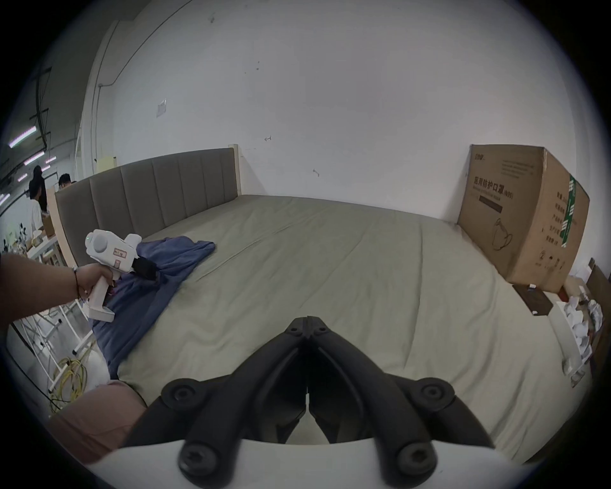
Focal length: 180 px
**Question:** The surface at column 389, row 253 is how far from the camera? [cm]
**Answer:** 52.8cm.

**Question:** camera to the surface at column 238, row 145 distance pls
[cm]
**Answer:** 113.9cm.

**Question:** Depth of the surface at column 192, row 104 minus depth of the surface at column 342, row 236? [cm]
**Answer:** 44.8cm.

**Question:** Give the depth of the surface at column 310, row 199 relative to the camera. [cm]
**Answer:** 109.4cm.

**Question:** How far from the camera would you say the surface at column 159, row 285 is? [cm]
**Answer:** 34.9cm.

